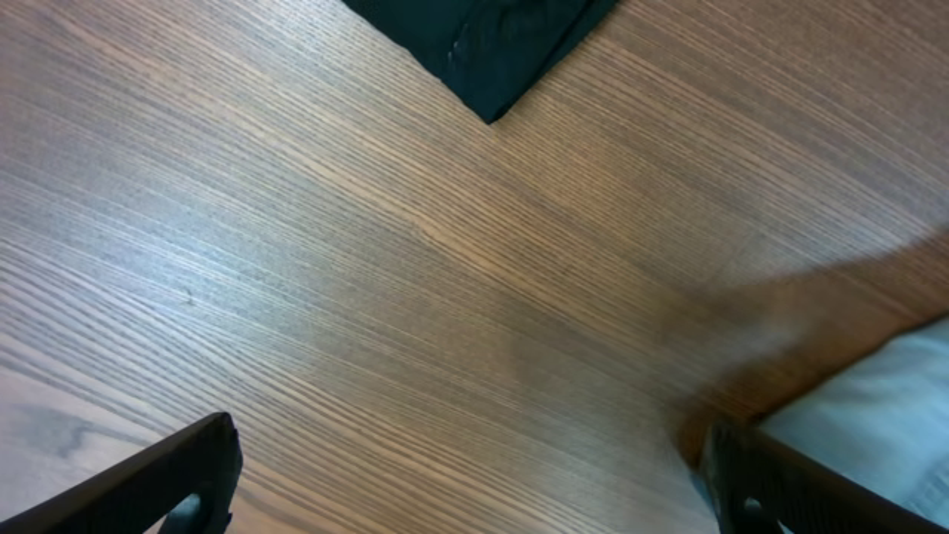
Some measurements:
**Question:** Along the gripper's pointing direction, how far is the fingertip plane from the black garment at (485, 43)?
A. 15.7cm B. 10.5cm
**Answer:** A

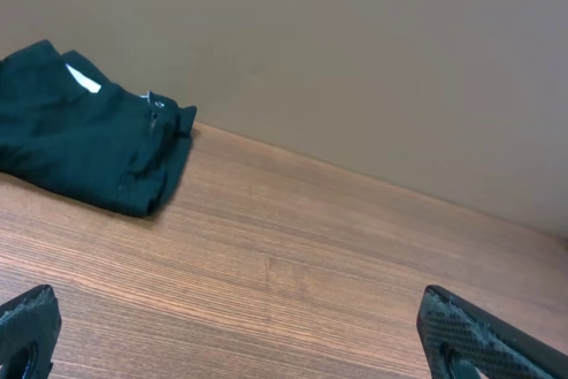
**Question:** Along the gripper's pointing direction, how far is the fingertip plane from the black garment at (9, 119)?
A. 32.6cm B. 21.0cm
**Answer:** A

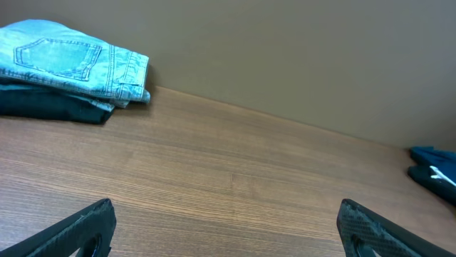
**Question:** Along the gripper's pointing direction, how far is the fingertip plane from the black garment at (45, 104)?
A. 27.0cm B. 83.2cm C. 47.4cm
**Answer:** A

